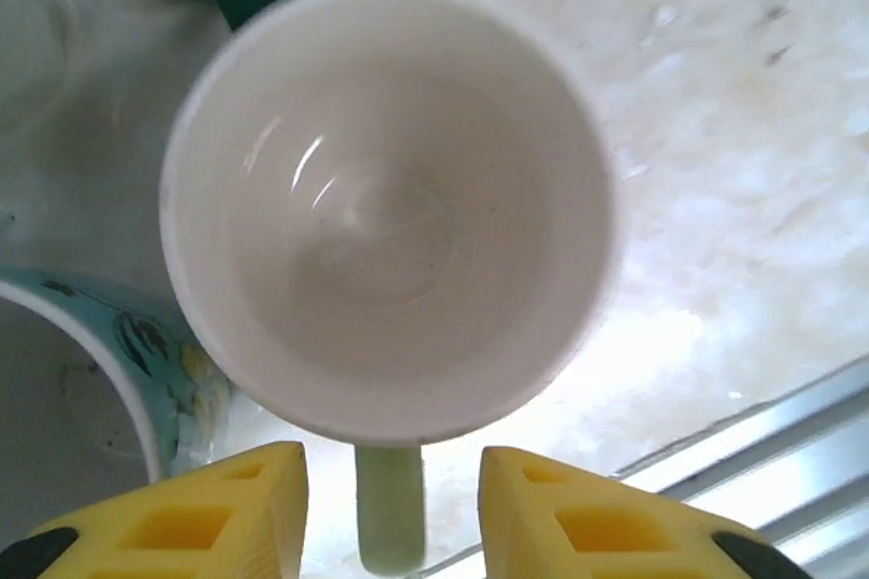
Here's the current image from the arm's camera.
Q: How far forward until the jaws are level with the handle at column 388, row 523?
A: 0.3 inches
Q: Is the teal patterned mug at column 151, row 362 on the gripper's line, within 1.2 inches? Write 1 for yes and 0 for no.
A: 0
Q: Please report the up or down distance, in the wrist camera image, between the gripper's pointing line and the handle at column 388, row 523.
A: down 0.8 inches
